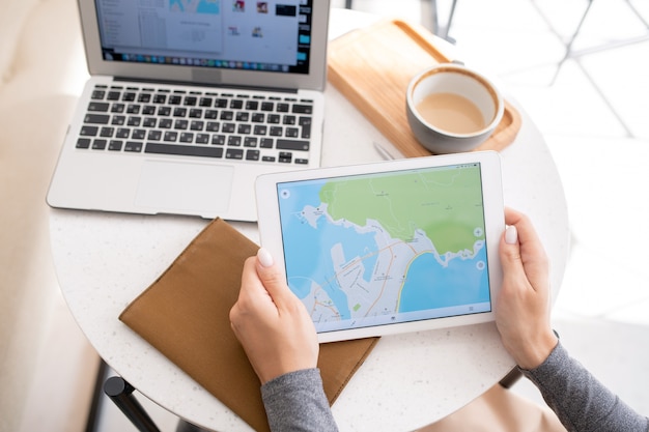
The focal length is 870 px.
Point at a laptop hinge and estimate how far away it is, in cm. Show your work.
Position in the image: (205, 85)
Edges: (114, 79), (297, 91)
Apparent span = sqrt((297 - 114)^2 + (91 - 79)^2) = 183 px
Actual span ≈ 21.7 cm
Depth = focal length * actual span / apparent span = 870 * 21.7 / 183 = 103.2 cm
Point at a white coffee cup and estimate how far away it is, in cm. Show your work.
Position in the image: (452, 108)
Edges: (406, 104), (502, 113)
Apparent span = sqrt((502 - 406)^2 + (113 - 104)^2) = 96 px
Actual span ≈ 11.0 cm
Depth = focal length * actual span / apparent span = 870 * 11.0 / 96 = 99.7 cm
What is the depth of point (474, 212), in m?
0.90
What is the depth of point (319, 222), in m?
0.89
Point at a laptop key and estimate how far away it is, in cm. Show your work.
Position in the image: (184, 150)
Edges: (144, 148), (222, 152)
Apparent span = sqrt((222 - 144)^2 + (152 - 148)^2) = 78 px
Actual span ≈ 8.8 cm
Depth = focal length * actual span / apparent span = 870 * 8.8 / 78 = 98.2 cm
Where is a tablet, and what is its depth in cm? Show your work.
Position in the image: (389, 242)
Edges: (262, 242), (499, 240)
Apparent span = sqrt((499 - 262)^2 + (242 - 240)^2) = 237 px
Actual span ≈ 24.3 cm
Depth = focal length * actual span / apparent span = 870 * 24.3 / 237 = 89.2 cm
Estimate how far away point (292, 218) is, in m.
0.89
